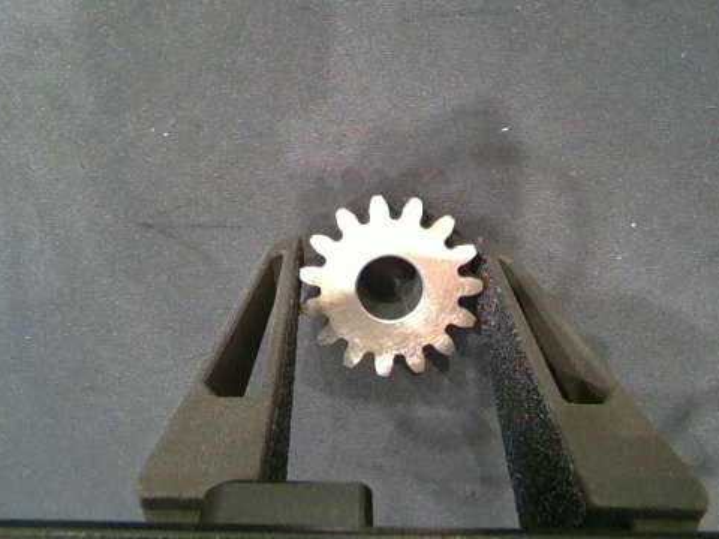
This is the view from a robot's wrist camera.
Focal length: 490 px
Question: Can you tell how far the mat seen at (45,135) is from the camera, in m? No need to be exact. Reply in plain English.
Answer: The range from the camera to the mat seen at (45,135) is 0.13 m.

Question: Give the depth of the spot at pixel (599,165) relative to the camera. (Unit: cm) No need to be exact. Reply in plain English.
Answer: Looking through the camera, the spot at pixel (599,165) is about 13 cm away.

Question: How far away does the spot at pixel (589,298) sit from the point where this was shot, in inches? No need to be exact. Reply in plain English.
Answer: The estimated depth of the spot at pixel (589,298) from the camera is 5 in.

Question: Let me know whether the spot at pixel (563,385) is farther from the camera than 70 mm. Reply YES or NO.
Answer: YES

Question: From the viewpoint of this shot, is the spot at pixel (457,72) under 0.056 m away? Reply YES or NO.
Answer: NO

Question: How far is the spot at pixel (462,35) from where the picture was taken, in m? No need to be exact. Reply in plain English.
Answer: The spot at pixel (462,35) lies at roughly 0.12 m from the camera.

